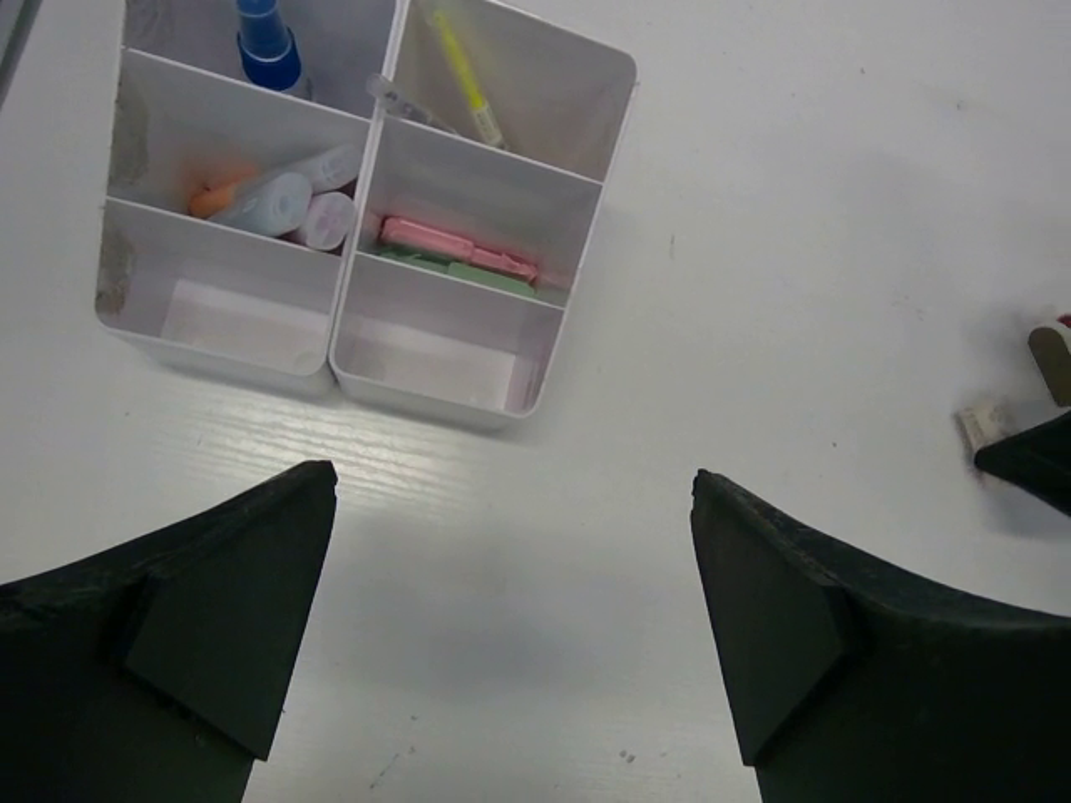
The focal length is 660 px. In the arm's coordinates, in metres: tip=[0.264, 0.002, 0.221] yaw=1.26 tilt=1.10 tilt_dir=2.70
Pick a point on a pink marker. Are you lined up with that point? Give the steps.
Pink marker: pixel (414, 235)
Where the gripper would land if it went straight down: (434, 514)
Offset right in the picture ≈ -0.018 m
Offset up in the picture ≈ 0.140 m
Picture right, in the arm's axes = (cos(yaw), sin(yaw)) = (cos(1.26), sin(1.26)) = (0.306, 0.952)
Picture up, in the arm's axes = (-sin(yaw), cos(yaw)) = (-0.952, 0.306)
Move = offset right × picture right + offset up × picture up = -0.018 × (0.306, 0.952) + 0.140 × (-0.952, 0.306) = (-0.139, 0.026) m
New position = tip + move = (0.264, 0.002) + (-0.139, 0.026) = (0.125, 0.028) m
Length of the move = √((-0.139)² + 0.026²) = 0.141 m
Lined up (within 0.02 m)? 0.141 ≥ 0.02, so no
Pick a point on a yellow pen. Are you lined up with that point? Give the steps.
Yellow pen: pixel (481, 112)
Where the gripper would land if it went straight down: (434, 514)
Offset right in the picture ≈ 0.007 m
Offset up in the picture ≈ 0.172 m
Picture right, in the arm's axes = (cos(yaw), sin(yaw)) = (cos(1.26), sin(1.26)) = (0.306, 0.952)
Picture up, in the arm's axes = (-sin(yaw), cos(yaw)) = (-0.952, 0.306)
Move = offset right × picture right + offset up × picture up = 0.007 × (0.306, 0.952) + 0.172 × (-0.952, 0.306) = (-0.162, 0.059) m
New position = tip + move = (0.264, 0.002) + (-0.162, 0.059) = (0.102, 0.061) m
Length of the move = √((-0.162)² + 0.059²) = 0.172 m
Lined up (within 0.02 m)? 0.172 ≥ 0.02, so no
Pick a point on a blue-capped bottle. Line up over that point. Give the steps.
Blue-capped bottle: pixel (265, 40)
Where the gripper would land if it went straight down: (434, 514)
Offset right in the picture ≈ -0.080 m
Offset up in the picture ≈ 0.170 m
Picture right, in the arm's axes = (cos(yaw), sin(yaw)) = (cos(1.26), sin(1.26)) = (0.306, 0.952)
Picture up, in the arm's axes = (-sin(yaw), cos(yaw)) = (-0.952, 0.306)
Move = offset right × picture right + offset up × picture up = -0.080 × (0.306, 0.952) + 0.170 × (-0.952, 0.306) = (-0.186, -0.024) m
New position = tip + move = (0.264, 0.002) + (-0.186, -0.024) = (0.078, -0.022) m
Length of the move = √((-0.186)² + (-0.024)²) = 0.188 m
Lined up to begin with (within 0.02 m)? 0.188 ≥ 0.02, so no
